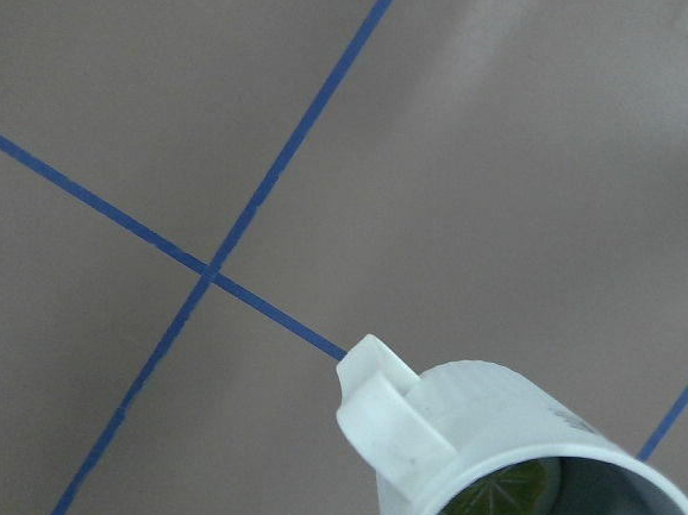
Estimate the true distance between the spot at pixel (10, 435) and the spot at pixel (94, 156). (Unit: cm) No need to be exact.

25 cm

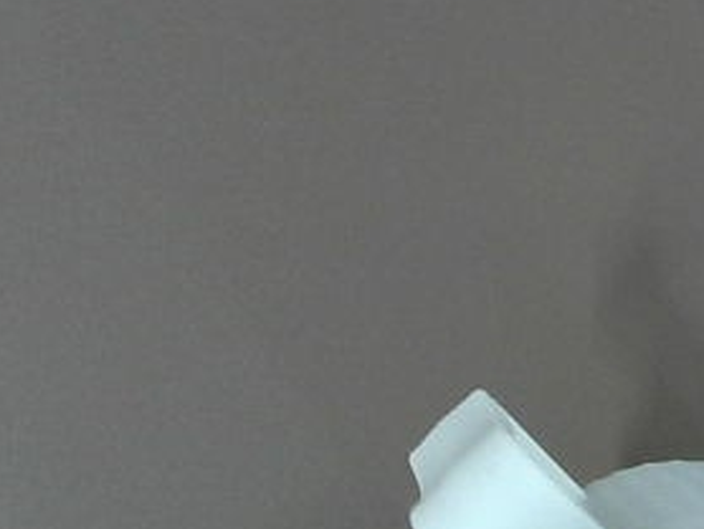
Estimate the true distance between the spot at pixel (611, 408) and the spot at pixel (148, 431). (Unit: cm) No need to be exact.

10 cm

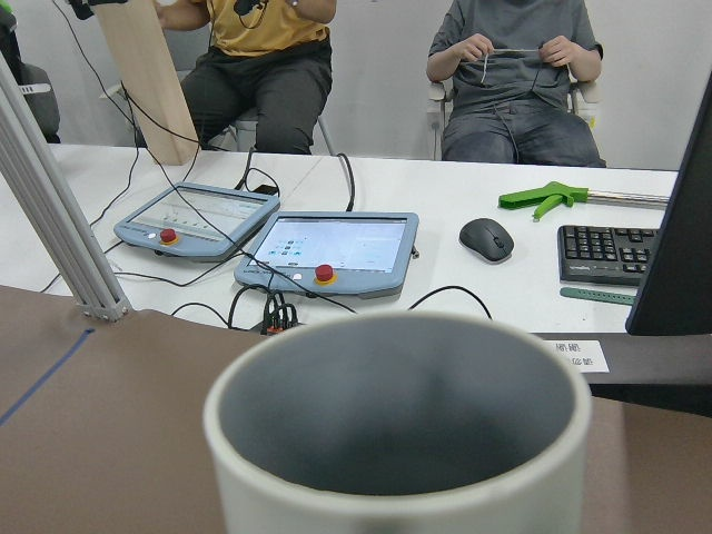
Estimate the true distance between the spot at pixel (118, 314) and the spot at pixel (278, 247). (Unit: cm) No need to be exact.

32 cm

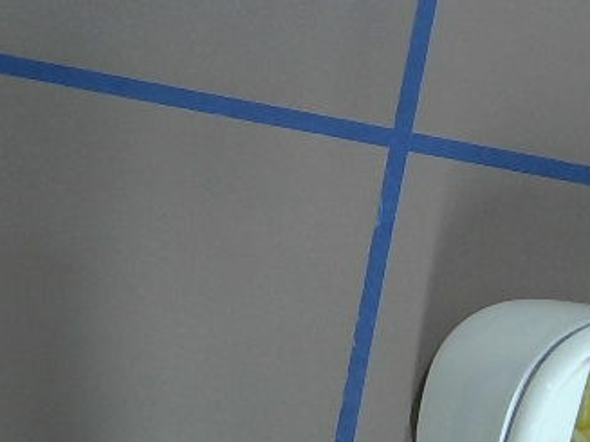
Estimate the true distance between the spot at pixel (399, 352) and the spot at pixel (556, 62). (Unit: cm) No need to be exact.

17 cm

